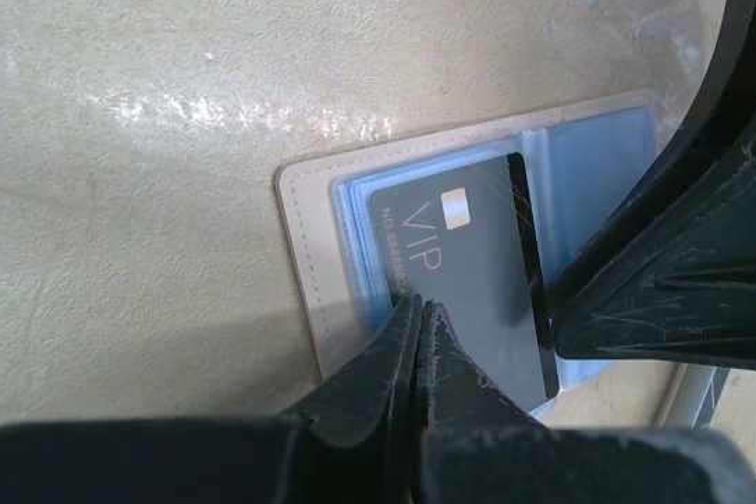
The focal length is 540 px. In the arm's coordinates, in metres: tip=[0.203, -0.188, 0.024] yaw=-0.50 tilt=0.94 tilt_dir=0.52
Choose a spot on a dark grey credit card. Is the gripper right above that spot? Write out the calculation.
Dark grey credit card: at (453, 231)
Going straight down, the gripper lands at: (395, 303)
Error right in the picture ≈ 0.017 m
Error up in the picture ≈ 0.021 m
Picture right, in the arm's axes = (cos(yaw), sin(yaw)) = (cos(-0.50), sin(-0.50)) = (0.878, -0.479)
Picture up, in the arm's axes = (-sin(yaw), cos(yaw)) = (0.479, 0.878)
Move = error right × picture right + error up × picture up = 0.017 × (0.878, -0.479) + 0.021 × (0.479, 0.878) = (0.025, 0.010) m
New position = tip + move = (0.203, -0.188) + (0.025, 0.010) = (0.228, -0.178) m
Distance to move = √(0.025² + 0.010²) = 0.027 m
Lined up (within 0.02 m)? 0.027 ≥ 0.02, so no
